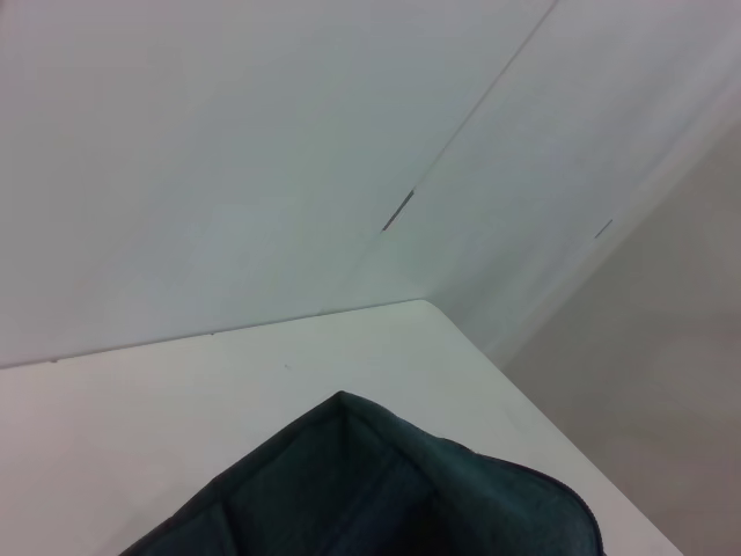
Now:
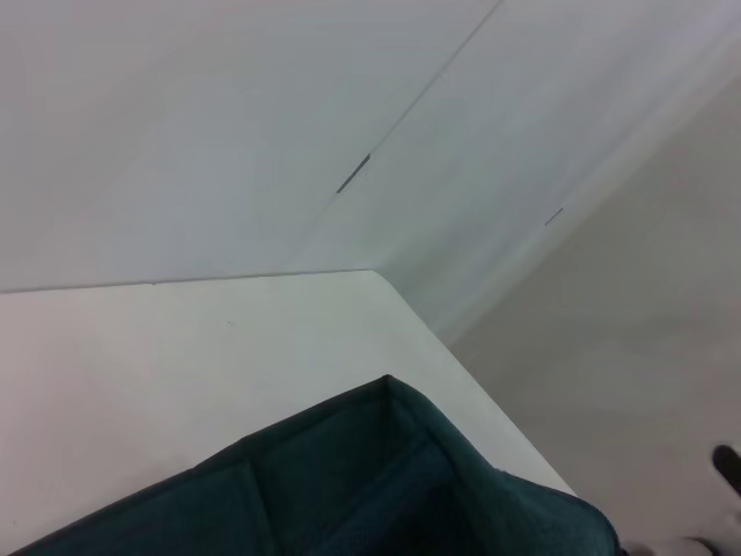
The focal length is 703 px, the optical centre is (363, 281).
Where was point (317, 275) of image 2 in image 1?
[367, 308]
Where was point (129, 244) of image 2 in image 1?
[186, 301]
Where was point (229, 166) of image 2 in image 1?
[276, 219]
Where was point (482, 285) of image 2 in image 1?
[534, 301]
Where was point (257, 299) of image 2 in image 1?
[310, 339]
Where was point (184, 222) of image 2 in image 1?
[236, 275]
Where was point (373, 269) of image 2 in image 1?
[422, 297]
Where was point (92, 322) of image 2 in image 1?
[155, 378]
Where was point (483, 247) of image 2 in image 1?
[532, 265]
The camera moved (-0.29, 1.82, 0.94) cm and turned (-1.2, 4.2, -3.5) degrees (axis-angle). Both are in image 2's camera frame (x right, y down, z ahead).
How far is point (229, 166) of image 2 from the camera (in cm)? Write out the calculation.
In image 1: (276, 219)
Lens distortion: small
Corrected for the turn = (276, 219) rotated by (1.2, -4.2, 3.5) degrees = (227, 196)
Parallax in y = 196 - 166 = 30 px
Pixels from centre = 196 - 281 = -85 px
Depth = (focal length · move down - pixels from centre · move ahead) / parallax = (703 · 1.82 - (-85) · 0.94) / 30 = (1279.46 - (-79.9)) / 30 = 1359.36 / 30 = 45.3 cm
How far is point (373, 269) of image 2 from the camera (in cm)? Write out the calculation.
In image 1: (422, 297)
Lens distortion: small
Corrected for the turn = (422, 297) rotated by (1.2, -4.2, 3.5) degrees = (370, 284)
Parallax in y = 284 - 269 = 15 px
Pixels from centre = 284 - 281 = 3 px
Depth = (focal length · move down - pixels from centre · move ahead) / parallax = (703 · 1.82 - 3 · 0.94) / 15 = (1279.46 - 2.82) / 15 = 1276.64 / 15 = 85.1 cm
